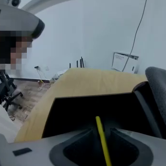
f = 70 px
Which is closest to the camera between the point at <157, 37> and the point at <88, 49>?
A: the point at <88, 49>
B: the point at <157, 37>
B: the point at <157, 37>
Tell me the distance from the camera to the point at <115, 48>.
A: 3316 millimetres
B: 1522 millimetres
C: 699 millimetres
C: 699 millimetres
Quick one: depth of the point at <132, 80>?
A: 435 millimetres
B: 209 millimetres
B: 209 millimetres
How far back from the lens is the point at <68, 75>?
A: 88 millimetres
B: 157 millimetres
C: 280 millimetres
C: 280 millimetres
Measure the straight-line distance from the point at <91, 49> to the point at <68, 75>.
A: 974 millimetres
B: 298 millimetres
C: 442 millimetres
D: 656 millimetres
D: 656 millimetres
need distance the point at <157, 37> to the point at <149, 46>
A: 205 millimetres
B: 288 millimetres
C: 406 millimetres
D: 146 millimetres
D: 146 millimetres
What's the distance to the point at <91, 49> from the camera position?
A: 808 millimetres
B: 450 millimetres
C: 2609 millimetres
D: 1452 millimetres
A: 808 millimetres
